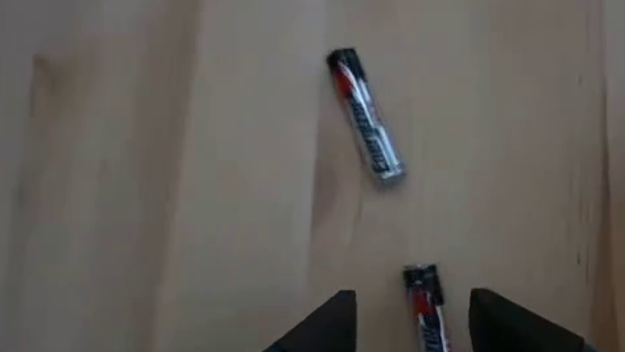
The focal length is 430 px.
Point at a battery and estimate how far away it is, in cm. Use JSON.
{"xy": [380, 154], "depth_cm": 12.7}
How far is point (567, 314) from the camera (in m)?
0.126
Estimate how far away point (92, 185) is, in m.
0.129
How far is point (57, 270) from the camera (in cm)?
12.5
